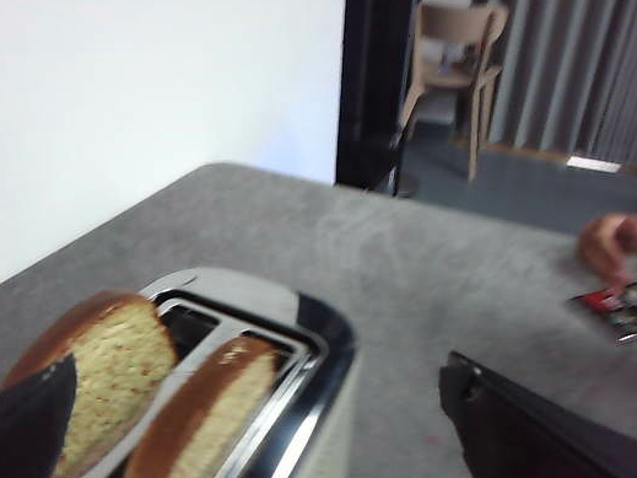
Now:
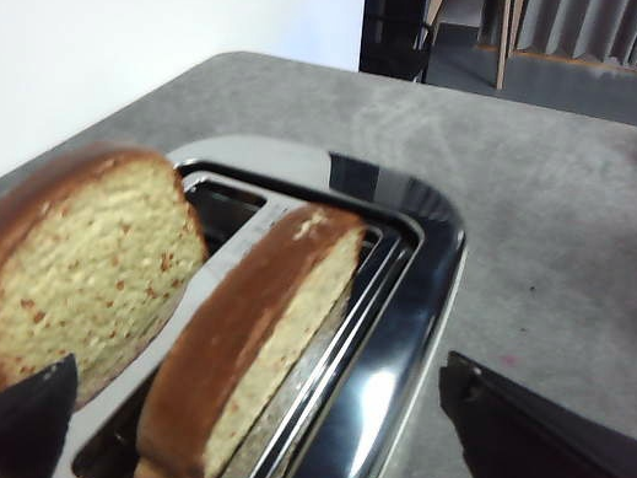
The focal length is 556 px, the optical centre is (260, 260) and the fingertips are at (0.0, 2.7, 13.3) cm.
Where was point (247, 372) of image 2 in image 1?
[186, 450]
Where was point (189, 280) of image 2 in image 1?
[163, 381]
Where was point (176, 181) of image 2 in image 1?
[155, 312]
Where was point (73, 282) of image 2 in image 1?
[83, 387]
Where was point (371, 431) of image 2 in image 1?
out of view
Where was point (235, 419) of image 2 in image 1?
out of view
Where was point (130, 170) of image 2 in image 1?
[123, 310]
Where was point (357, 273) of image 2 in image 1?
[277, 377]
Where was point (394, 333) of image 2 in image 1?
[296, 420]
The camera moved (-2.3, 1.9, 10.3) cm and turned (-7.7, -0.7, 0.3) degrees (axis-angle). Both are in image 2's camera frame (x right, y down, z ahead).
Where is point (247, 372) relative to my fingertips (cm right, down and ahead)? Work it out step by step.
Match in image 1: (186, 450)
Lens distortion: small
Without the rotation = (186, 450) rotated by (7.7, 0.7, -0.3) degrees = (196, 370)
Parallax in x = 196 − 247 = -51 px
Pixels from centre = 196 − 260 = -64 px
Depth = (focal length × move right − pixels from centre × move ahead) / parallax = (556 × (-2.3) − (-64) × 10.3) / (-51) = (-1278.8 − (-659.2)) / (-51) = -619.6 / (-51) = 12.1 cm
Right of the camera = (x − centre x) × depth / focal length = (247 − 260) × 12.1 / 556 = -0.3 cm
Down from the camera = (y − centre y) × depth / focal length = (372 − 260) × 12.1 / 556 = 2.4 cm
From the fingertips = (right, down, depth) − fingertips = (-0.3, 2.4, 12.1) − (0.0, 2.7, 13.3) = (-0.3, -0.3, -1.2) cm
Between the fingers? yes
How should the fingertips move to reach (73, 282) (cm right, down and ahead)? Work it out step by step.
Match in image 1: (83, 387)
Lens distortion: small
Without the rotation = (83, 387) rotated by (7.7, 0.7, -0.3) degrees = (95, 311)
Parallax in y = 311 − 282 = 29 px
Pixels from centre = 311 − 260 = 51 px
Depth = (focal length × move down − pixels from centre × move ahead) / parallax = (556 × 1.9 − 51 × 10.3) / 29 = (1056.4 − 525.3) / 29 = 531.1 / 29 = 18.3 cm
Right of the camera = (x − centre x) × depth / focal length = (73 − 260) × 18.3 / 556 = -6.2 cm
Down from the camera = (y − centre y) × depth / focal length = (282 − 260) × 18.3 / 556 = 0.7 cm
From the fingertips = (right, down, depth) − fingertips = (-6.2, 0.7, 18.3) − (0.0, 2.7, 13.3) = (-6.2, -2.0, 5.0) cm
Between the fingers? no
